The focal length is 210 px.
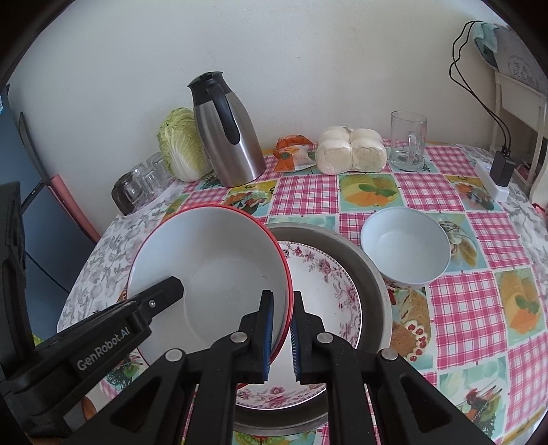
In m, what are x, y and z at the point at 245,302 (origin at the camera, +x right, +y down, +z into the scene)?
(-0.026, 0.047, 0.158)

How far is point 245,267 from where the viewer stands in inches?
6.47

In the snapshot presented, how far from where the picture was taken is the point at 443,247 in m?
0.194

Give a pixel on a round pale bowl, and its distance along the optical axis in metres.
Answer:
(406, 250), 0.231 metres

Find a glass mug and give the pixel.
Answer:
[408, 140]

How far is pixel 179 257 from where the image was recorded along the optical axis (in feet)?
0.502

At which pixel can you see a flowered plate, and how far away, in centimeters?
(325, 284), 22.0 centimeters

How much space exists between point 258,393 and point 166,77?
78.2 cm

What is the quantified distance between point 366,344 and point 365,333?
0.43 inches

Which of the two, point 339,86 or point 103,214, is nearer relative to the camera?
point 339,86

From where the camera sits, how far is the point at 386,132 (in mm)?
494

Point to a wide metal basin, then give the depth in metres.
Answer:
[370,270], 0.193 metres

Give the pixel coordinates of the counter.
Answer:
(462, 301)

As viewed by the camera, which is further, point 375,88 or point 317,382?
point 375,88

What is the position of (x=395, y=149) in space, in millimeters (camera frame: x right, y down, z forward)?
(252, -198, 370)

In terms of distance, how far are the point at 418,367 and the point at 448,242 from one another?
145mm

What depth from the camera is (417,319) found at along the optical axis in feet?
0.642

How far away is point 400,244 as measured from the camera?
238mm

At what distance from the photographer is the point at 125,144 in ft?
2.086

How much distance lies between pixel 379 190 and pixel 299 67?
384 mm

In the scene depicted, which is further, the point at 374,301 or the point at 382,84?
the point at 382,84

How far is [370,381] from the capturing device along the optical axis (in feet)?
0.202
